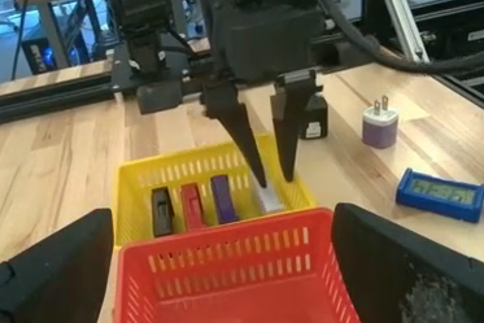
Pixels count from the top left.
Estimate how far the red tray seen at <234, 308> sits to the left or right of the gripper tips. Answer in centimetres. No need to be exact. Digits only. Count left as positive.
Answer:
-2
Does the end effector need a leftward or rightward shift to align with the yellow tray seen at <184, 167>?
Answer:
left
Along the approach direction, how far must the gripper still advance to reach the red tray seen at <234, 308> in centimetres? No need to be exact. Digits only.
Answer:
15
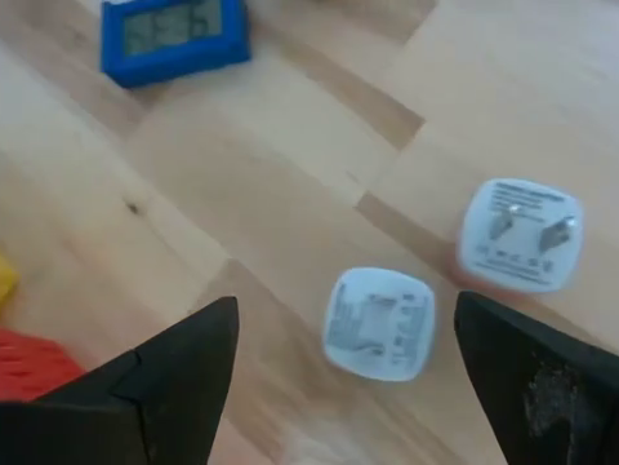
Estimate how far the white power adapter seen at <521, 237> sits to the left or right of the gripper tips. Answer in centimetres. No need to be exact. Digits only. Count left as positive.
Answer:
-5
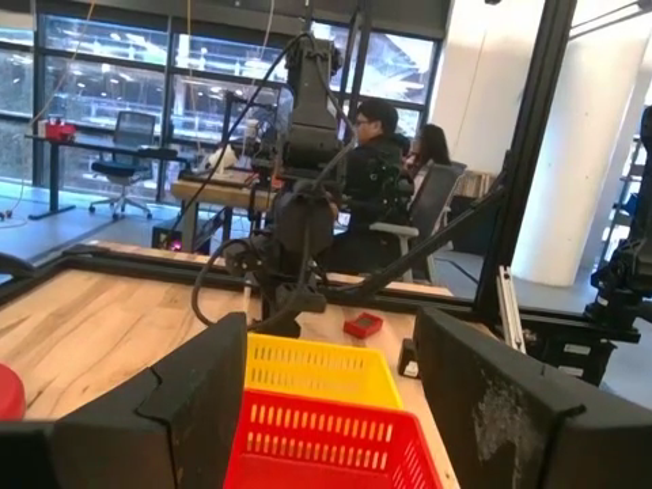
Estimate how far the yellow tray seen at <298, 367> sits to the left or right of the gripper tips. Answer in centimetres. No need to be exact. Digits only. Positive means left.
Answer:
1
